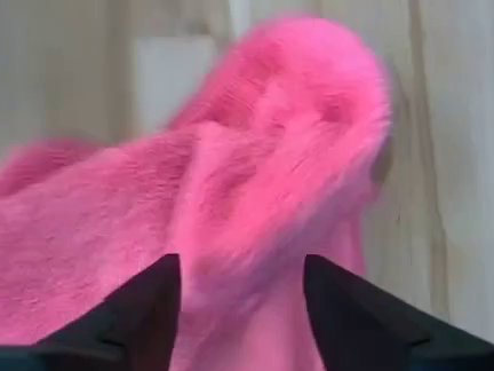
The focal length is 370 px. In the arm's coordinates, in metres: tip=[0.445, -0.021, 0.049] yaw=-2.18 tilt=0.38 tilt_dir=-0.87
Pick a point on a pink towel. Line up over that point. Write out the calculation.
Pink towel: pixel (239, 190)
Where the gripper would land: (235, 264)
Gap right in the picture: about 0.003 m
Gap up in the picture: about 0.027 m
Picture right, in the arm's axes = (cos(yaw), sin(yaw)) = (cos(-2.18), sin(-2.18)) = (-0.572, -0.820)
Picture up, in the arm's axes = (-sin(yaw), cos(yaw)) = (0.820, -0.572)
Move = gap right * picture right + gap up * picture up = 0.003 * (-0.572, -0.820) + 0.027 * (0.820, -0.572) = (0.020, -0.018) m
New position = tip + move = (0.445, -0.021) + (0.020, -0.018) = (0.465, -0.039) m
Distance to move = sqrt(0.020^2 + (-0.018)^2) = 0.027 m
Lined up before moving (within 0.02 m)? 0.027 >= 0.02, so no
